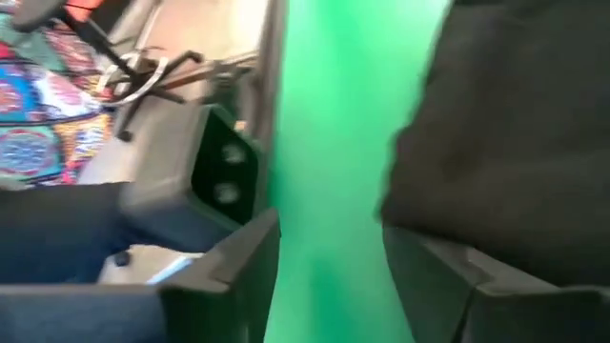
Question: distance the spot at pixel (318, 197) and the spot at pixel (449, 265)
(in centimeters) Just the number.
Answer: 7.5

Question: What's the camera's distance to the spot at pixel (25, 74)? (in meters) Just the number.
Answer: 1.639

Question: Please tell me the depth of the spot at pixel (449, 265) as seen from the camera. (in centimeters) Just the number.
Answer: 6.8

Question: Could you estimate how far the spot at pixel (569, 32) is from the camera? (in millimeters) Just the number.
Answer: 128

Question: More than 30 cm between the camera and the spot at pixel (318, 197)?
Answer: no

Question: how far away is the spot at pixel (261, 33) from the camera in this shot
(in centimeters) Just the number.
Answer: 22.6

